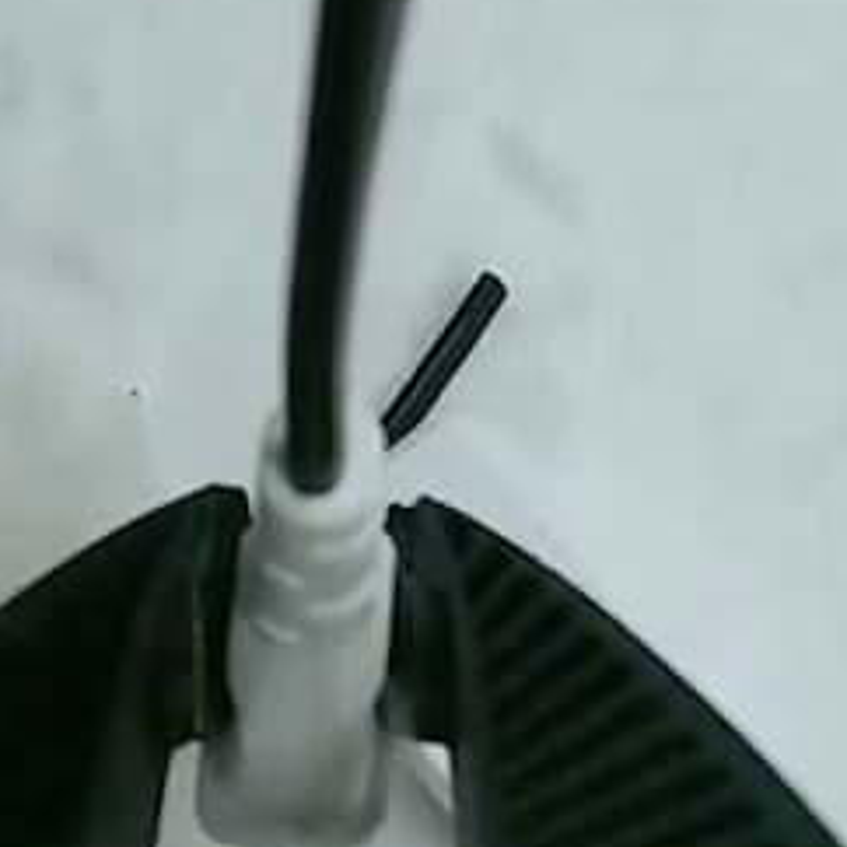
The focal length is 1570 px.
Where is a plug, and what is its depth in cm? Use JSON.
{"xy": [292, 708], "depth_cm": 12.8}
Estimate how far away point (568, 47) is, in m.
0.219
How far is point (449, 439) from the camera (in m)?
0.197
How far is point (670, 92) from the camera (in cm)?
21.4
